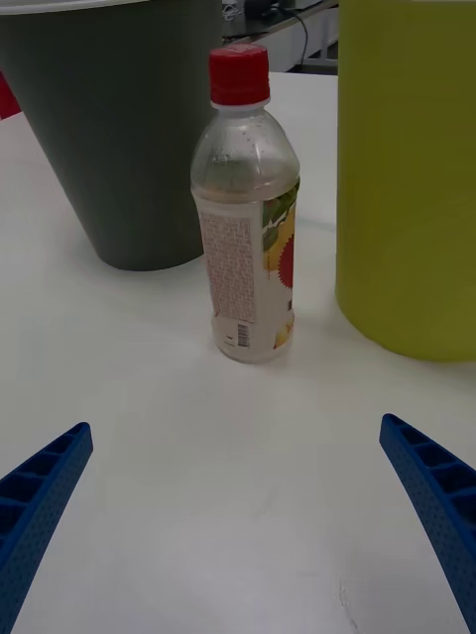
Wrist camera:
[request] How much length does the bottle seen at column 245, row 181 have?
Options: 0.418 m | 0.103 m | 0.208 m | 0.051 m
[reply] 0.208 m
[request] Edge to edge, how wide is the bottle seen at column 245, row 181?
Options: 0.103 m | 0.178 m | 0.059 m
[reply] 0.059 m
